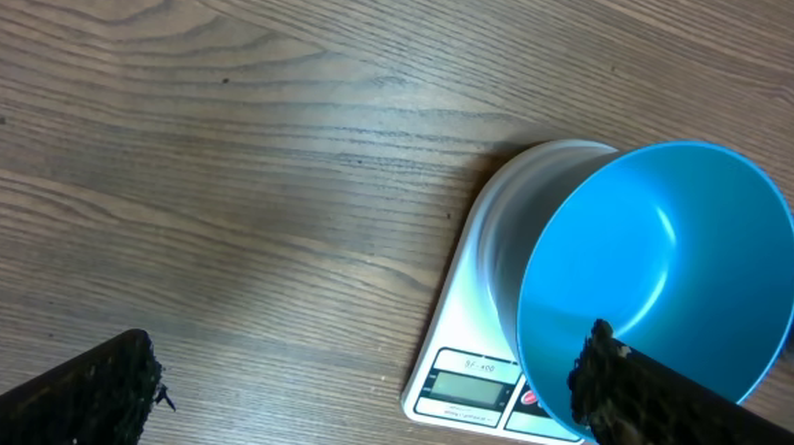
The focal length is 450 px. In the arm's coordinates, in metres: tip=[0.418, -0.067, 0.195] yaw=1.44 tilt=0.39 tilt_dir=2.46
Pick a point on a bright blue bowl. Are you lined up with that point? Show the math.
Bright blue bowl: pixel (665, 258)
Where the gripper would land: (308, 214)
Offset right in the picture ≈ 0.231 m
Offset up in the picture ≈ -0.028 m
Picture right, in the arm's axes = (cos(yaw), sin(yaw)) = (cos(1.44), sin(1.44)) = (0.130, 0.991)
Picture up, in the arm's axes = (-sin(yaw), cos(yaw)) = (-0.991, 0.130)
Move = offset right × picture right + offset up × picture up = 0.231 × (0.130, 0.991) + (-0.028) × (-0.991, 0.130) = (0.058, 0.225) m
Goal = tip + move = (0.418, -0.067) + (0.058, 0.225) = (0.476, 0.158) m
Length of the move = √(0.058² + 0.225²) = 0.232 m
Lined up (within 0.02 m)? 0.232 ≥ 0.02, so no
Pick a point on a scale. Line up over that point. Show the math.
Scale: pixel (466, 392)
Where the gripper would land: (308, 214)
Offset right in the picture ≈ 0.107 m
Offset up in the picture ≈ -0.127 m
Picture right, in the arm's axes = (cos(yaw), sin(yaw)) = (cos(1.44), sin(1.44)) = (0.130, 0.991)
Picture up, in the arm's axes = (-sin(yaw), cos(yaw)) = (-0.991, 0.130)
Move = offset right × picture right + offset up × picture up = 0.107 × (0.130, 0.991) + (-0.127) × (-0.991, 0.130) = (0.140, 0.090) m
Goal = tip + move = (0.418, -0.067) + (0.140, 0.090) = (0.558, 0.023) m
Length of the move = √(0.140² + 0.090²) = 0.166 m
Lined up before the move (within 0.02 m)? 0.166 ≥ 0.02, so no
